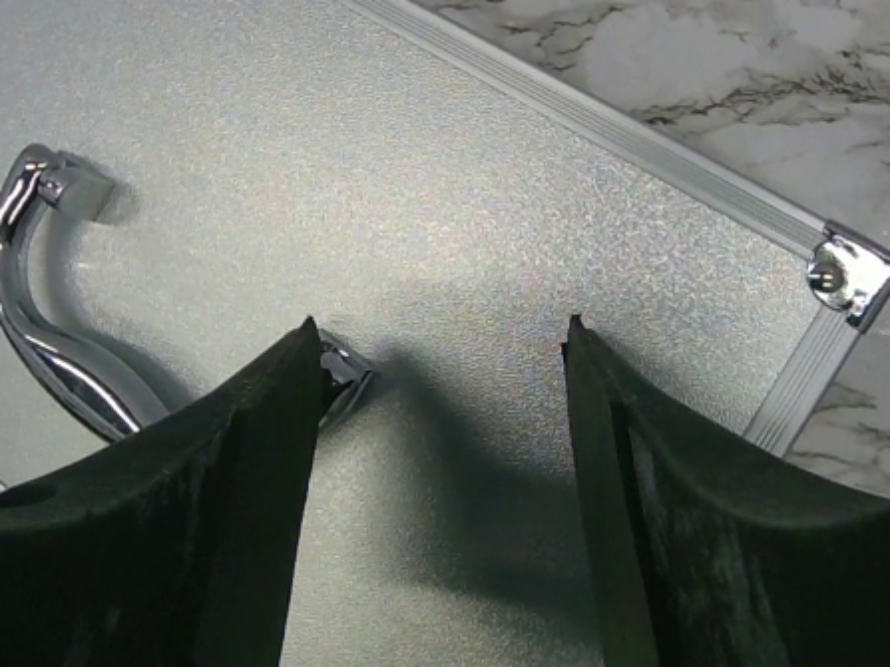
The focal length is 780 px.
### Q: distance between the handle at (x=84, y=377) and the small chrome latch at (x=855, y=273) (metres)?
about 0.159 meters

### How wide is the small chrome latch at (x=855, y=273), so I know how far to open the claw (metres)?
about 0.014 meters

